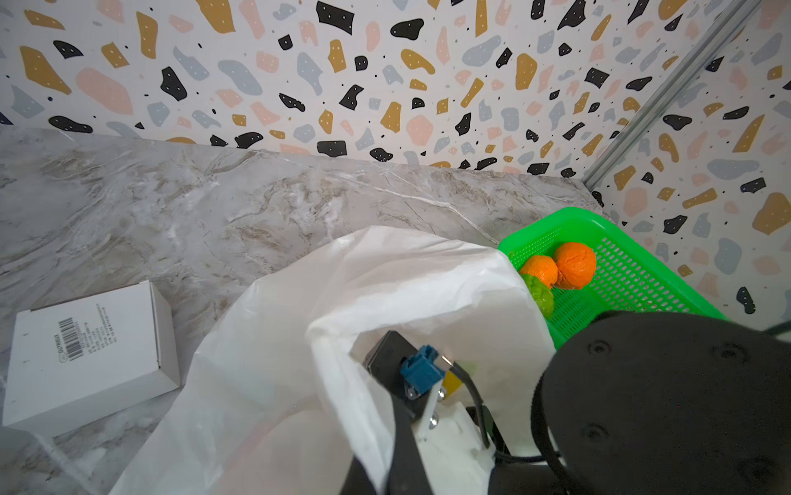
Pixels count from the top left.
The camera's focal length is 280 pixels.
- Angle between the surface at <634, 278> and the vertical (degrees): 5
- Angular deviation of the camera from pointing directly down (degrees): 42
